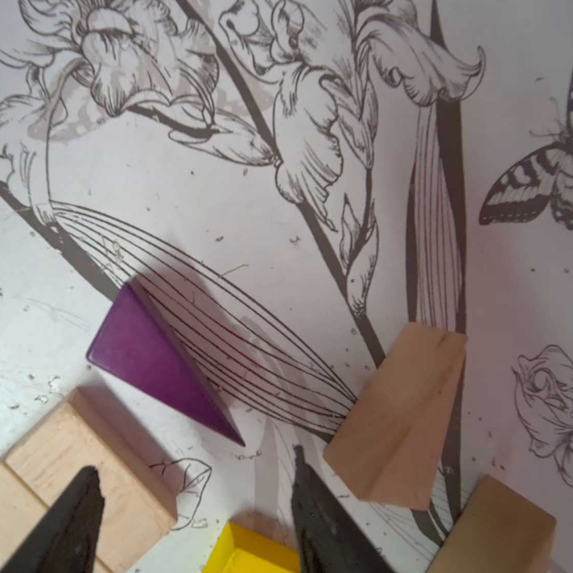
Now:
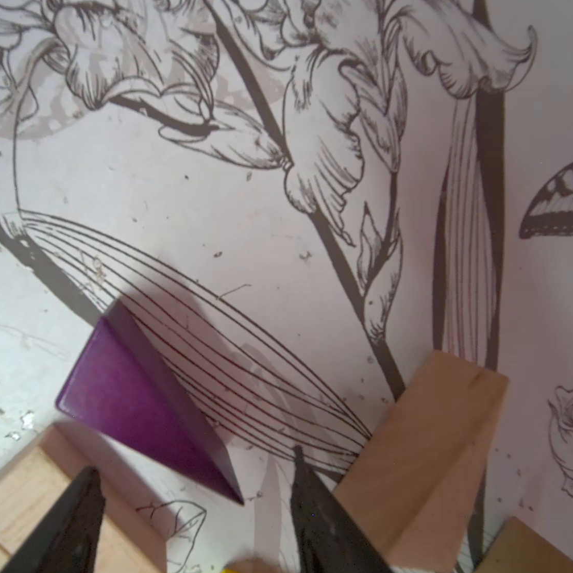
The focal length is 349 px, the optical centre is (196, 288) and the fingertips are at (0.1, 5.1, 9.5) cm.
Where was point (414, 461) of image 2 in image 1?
[391, 414]
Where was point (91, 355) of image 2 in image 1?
[116, 314]
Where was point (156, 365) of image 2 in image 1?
[169, 332]
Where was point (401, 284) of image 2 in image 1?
[378, 264]
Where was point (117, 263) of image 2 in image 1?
[133, 246]
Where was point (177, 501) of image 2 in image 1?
[185, 458]
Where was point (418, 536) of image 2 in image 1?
[395, 476]
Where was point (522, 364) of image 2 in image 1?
[488, 334]
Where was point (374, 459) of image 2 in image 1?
[357, 418]
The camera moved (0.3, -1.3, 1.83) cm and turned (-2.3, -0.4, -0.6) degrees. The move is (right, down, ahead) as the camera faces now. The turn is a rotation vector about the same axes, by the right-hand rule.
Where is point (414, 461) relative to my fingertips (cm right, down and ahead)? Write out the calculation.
Match in image 1: (391, 414)
Lens distortion: small
Without the rotation = (391, 414) rotated by (2.3, 0.4, 0.6) degrees = (390, 401)
Shift in y = 401 - 461 = -60 px
Pixels from centre = 401 - 288 = 113 px
Depth = (focal length · move down - pixels from centre · move ahead) / shift = (349 · (-1.3) - 113 · 1.83) / (-60) = (-453.7 - 206.79) / (-60) = -660.49 / (-60) = 11.0 cm
Right of the camera ≈ 6.9 cm
Down from the camera ≈ 5.1 cm
From the fingertips = (right, down, depth) - fingertips = (6.9, 5.1, 11.0) - (0.1, 5.1, 9.5) = (6.8, 0.0, 1.5) cm
If I closed now, would that point be between the fingertips? no
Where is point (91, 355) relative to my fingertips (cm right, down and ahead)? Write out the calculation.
Match in image 1: (116, 314)
Lens distortion: small
Without the rotation = (116, 314) rotated by (2.3, 0.4, 0.6) degrees = (119, 299)
Shift in y = 299 - 355 = -56 px
Pixels from centre = 299 - 288 = 11 px
Depth = (focal length · move down - pixels from centre · move ahead) / shift = (349 · (-1.3) - 11 · 1.83) / (-56) = (-453.7 - 20.13) / (-56) = -473.83 / (-56) = 8.5 cm
Right of the camera = (x - centre x) · depth / focal length = (91 - 196) · 8.5 / 349 = -2.6 cm
Down from the camera = (y - centre y) · depth / focal length = (355 - 288) · 8.5 / 349 = 1.6 cm
From the fingertips = (right, down, depth) - fingertips = (-2.6, 1.6, 8.5) - (0.1, 5.1, 9.5) = (-2.7, -3.5, -1.0) cm
If I closed now, would that point be between the fingertips? no
